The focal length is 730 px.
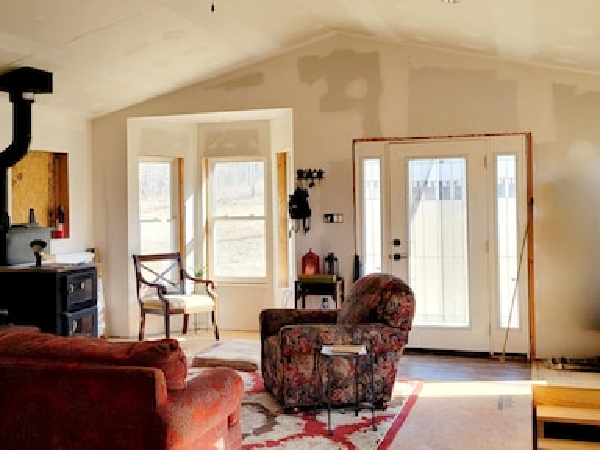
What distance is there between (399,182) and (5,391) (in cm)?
461

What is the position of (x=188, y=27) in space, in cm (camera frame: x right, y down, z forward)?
(-89, -158, 576)

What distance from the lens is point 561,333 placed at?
21.5 feet

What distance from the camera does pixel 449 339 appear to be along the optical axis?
6.83 metres

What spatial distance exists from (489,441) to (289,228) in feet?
12.6

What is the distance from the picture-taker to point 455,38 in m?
6.10

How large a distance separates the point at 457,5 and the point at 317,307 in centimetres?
339

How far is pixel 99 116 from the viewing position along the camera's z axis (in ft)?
24.9

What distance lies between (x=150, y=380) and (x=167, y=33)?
367cm

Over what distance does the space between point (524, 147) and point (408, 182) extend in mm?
1048

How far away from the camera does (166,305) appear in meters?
7.22

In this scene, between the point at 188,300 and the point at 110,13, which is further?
the point at 188,300

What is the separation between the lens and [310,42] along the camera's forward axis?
23.2 ft

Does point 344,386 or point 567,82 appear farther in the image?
point 567,82

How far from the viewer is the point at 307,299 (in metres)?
7.27

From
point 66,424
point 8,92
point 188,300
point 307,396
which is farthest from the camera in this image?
point 188,300

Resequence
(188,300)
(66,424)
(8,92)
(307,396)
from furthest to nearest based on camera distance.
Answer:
(188,300)
(8,92)
(307,396)
(66,424)

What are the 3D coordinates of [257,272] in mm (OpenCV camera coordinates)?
(-491, 542, 8244)

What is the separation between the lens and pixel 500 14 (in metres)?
4.88

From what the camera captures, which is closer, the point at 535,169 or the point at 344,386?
the point at 344,386

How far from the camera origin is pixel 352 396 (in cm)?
486

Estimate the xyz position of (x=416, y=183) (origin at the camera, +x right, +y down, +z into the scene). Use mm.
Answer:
(1079, -386, 6871)

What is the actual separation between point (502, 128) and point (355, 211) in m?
1.51
